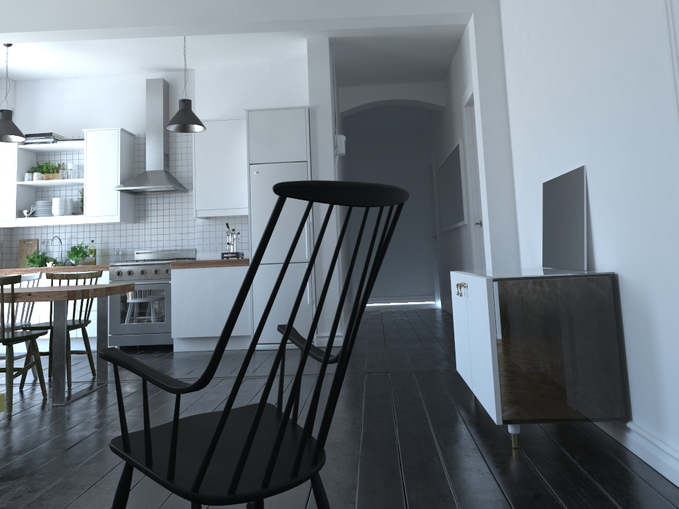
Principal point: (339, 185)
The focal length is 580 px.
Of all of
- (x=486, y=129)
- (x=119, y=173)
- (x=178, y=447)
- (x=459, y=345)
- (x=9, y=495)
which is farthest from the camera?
(x=119, y=173)

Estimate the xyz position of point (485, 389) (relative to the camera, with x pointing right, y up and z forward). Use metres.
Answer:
(0.67, -0.94, 2.67)

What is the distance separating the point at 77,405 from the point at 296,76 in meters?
4.12

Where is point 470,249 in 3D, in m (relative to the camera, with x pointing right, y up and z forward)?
(1.41, -0.70, 6.29)

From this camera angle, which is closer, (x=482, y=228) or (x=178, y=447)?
(x=178, y=447)

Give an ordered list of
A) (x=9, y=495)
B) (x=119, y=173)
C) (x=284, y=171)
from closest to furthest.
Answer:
(x=9, y=495), (x=284, y=171), (x=119, y=173)

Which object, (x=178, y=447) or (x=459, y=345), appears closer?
(x=178, y=447)

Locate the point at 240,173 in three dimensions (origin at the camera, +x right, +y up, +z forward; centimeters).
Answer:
(-104, 12, 614)

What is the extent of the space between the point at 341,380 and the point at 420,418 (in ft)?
5.74

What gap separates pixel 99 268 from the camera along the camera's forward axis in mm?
6120

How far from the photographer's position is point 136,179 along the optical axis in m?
6.36

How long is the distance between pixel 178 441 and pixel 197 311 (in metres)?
4.25

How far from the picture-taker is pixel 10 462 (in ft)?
8.58

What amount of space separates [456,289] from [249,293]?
274cm

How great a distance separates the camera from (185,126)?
5759mm

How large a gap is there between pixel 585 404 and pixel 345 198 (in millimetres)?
7542

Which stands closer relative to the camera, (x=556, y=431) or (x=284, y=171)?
(x=556, y=431)

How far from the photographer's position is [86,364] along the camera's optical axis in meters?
5.17

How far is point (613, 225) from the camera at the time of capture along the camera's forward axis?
2.53 meters

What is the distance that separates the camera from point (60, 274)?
474 cm

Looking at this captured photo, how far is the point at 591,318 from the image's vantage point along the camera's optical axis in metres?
7.80

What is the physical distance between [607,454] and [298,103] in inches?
194

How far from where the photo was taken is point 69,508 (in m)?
2.09
